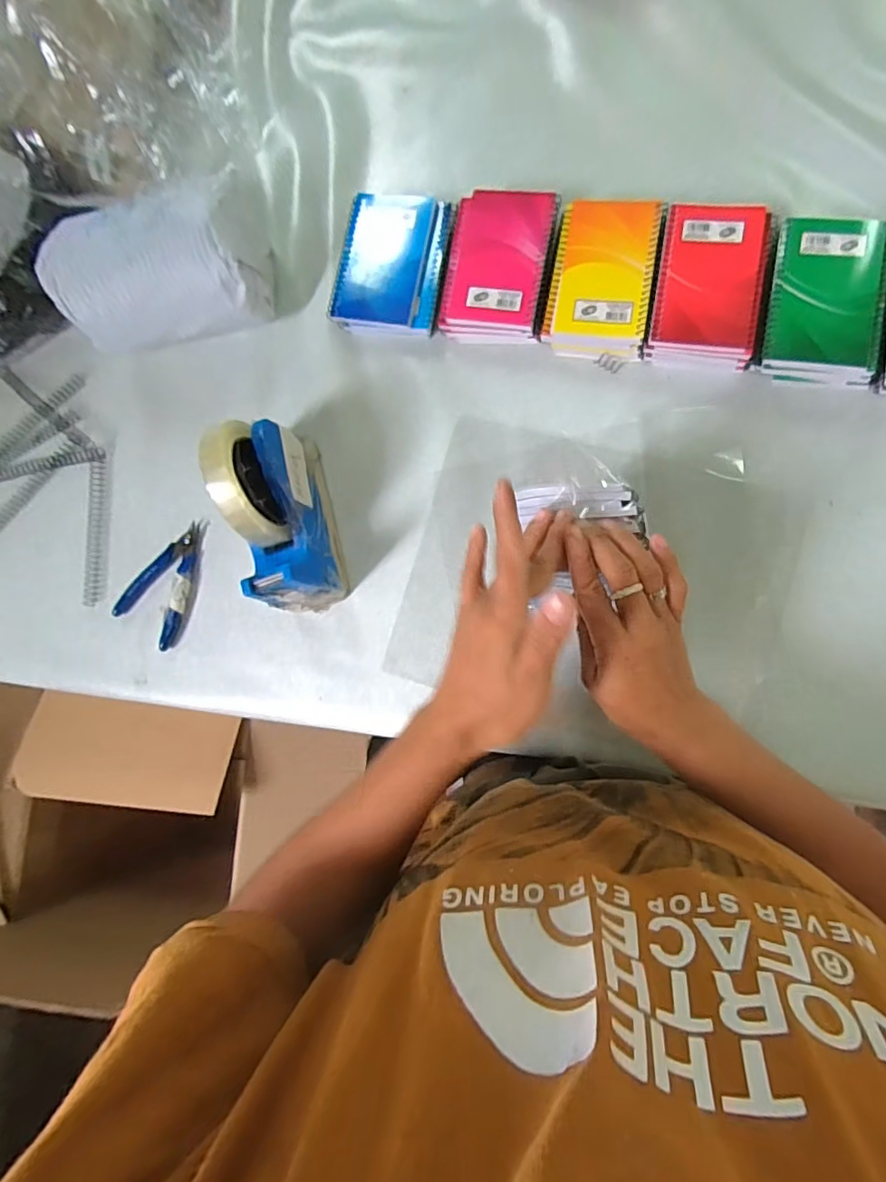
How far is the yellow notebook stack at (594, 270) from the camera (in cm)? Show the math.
Edges: (614, 200), (589, 358)
Physical size ≈ 14.8 cm
Apparent size = √((614 - 589)² + (358 - 200)²) = 160 px
Focal length ≈ 520 px
Distance = focal length × physical size / apparent size = 520 × 14.8 / 160 = 48.1 cm
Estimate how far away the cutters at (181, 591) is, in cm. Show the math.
Edges: (193, 523), (125, 615)
Physical size ≈ 11.4 cm
Apparent size = √((193 - 125)² + (615 - 523)²) = 114 px
Distance = focal length × physical size / apparent size = 520 × 11.4 / 114 = 52.0 cm
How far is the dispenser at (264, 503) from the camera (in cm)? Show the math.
Edges: (255, 421), (299, 611)
Physical size ≈ 16.8 cm
Apparent size = √((299 - 255)² + (611 - 421)²) = 195 px
Distance = focal length × physical size / apparent size = 520 × 16.8 / 195 = 44.8 cm
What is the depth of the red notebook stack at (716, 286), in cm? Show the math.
Edges: (725, 205), (700, 363)
Physical size ≈ 14.3 cm
Apparent size = √((725 - 700)² + (363 - 205)²) = 160 px
Distance = focal length × physical size / apparent size = 520 × 14.3 / 160 = 46.5 cm
